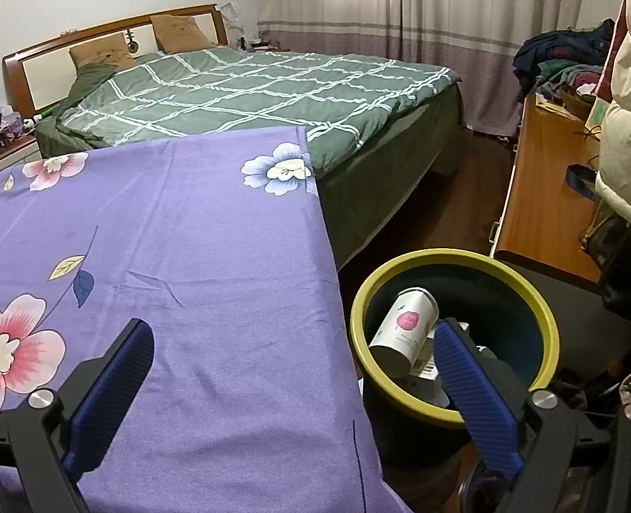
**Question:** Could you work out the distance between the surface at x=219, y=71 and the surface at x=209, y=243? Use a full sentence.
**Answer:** Going straight from the surface at x=219, y=71 to the surface at x=209, y=243 covers 207.5 centimetres.

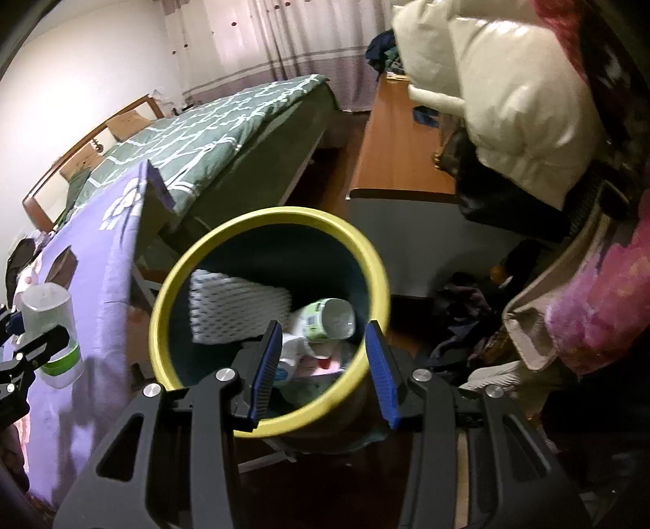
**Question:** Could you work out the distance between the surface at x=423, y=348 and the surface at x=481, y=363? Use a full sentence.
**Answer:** Going straight from the surface at x=423, y=348 to the surface at x=481, y=363 covers 24.8 centimetres.

